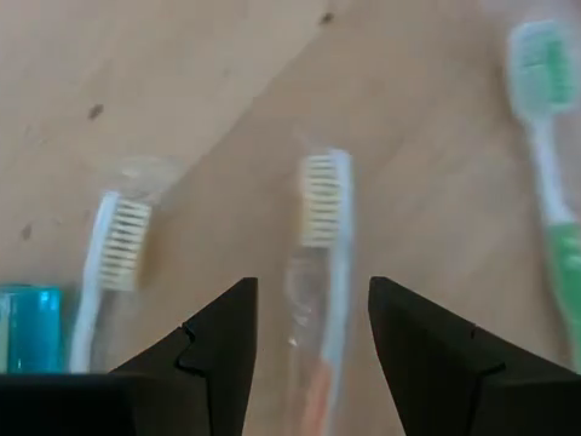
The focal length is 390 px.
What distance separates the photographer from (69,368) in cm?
11.5

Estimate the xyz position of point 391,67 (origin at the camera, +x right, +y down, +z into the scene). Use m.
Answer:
(0.033, -0.049, 0.130)

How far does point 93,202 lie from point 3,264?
3.5 centimetres

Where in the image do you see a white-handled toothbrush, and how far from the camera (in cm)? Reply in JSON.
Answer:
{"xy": [116, 262], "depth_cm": 12.2}

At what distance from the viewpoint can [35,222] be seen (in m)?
0.12

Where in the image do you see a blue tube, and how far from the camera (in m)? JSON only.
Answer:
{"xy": [7, 327], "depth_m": 0.107}

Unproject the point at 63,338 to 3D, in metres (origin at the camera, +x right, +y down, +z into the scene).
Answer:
(-0.071, 0.038, 0.119)

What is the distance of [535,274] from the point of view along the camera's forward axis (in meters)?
0.13

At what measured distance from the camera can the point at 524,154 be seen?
0.13 m

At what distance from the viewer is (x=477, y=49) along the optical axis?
13.2cm

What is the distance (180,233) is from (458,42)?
11.0cm

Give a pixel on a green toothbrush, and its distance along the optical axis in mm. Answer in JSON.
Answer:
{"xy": [562, 230], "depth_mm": 129}

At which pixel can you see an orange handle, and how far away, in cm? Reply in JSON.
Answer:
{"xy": [318, 397], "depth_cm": 12.3}

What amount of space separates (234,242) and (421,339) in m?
0.07

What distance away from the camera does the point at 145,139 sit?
12.5 centimetres

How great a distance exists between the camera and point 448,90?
0.428 feet

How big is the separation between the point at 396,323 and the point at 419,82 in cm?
8.2

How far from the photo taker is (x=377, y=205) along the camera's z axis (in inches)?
5.01
